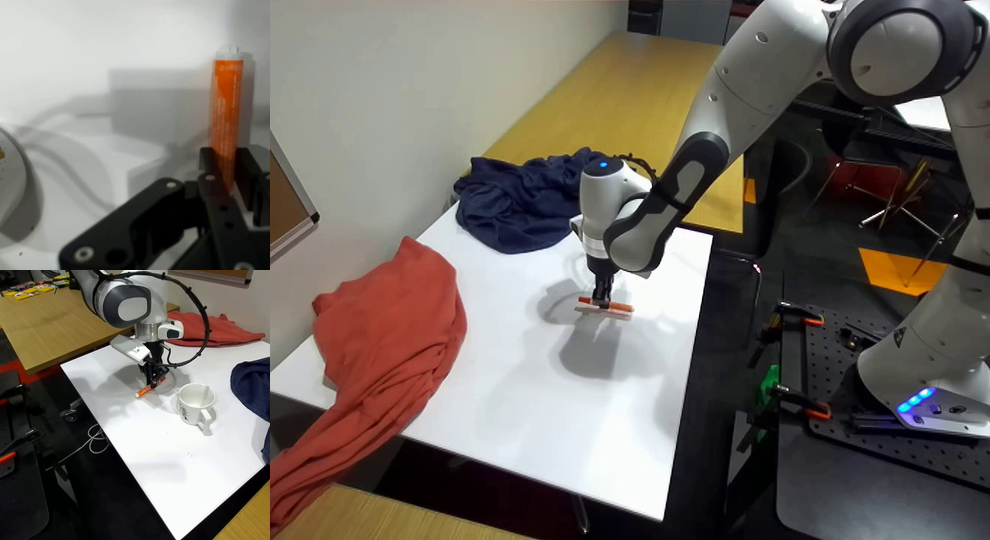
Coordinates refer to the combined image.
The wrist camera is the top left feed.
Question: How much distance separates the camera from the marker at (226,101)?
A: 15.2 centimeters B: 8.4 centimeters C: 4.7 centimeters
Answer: A

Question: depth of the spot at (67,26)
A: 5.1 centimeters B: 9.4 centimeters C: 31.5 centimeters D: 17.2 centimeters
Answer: D

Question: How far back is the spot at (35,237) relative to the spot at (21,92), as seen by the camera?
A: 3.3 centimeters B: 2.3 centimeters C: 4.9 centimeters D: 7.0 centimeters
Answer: A

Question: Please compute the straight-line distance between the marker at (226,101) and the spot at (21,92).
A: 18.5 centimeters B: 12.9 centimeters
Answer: B

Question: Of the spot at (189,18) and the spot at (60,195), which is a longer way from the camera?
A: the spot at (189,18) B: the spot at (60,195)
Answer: B

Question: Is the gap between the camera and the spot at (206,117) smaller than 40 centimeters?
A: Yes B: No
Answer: A

